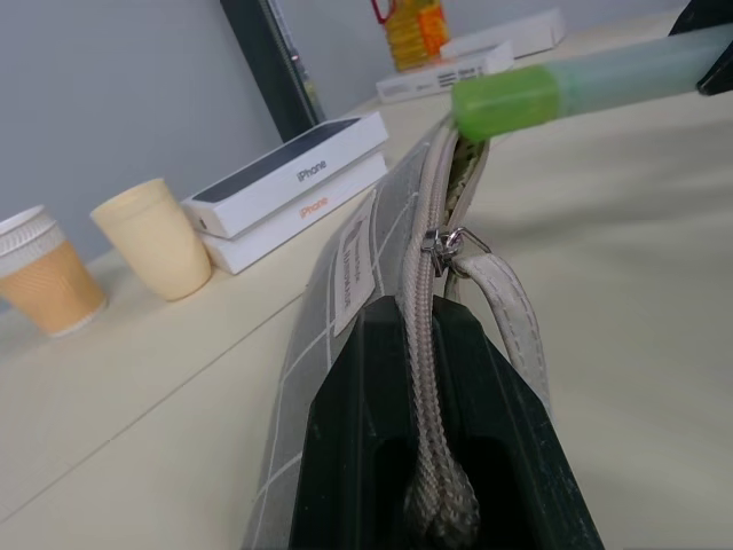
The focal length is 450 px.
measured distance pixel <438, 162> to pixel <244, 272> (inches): 10.5
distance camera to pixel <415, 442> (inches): 2.4
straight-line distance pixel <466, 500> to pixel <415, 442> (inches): 0.4
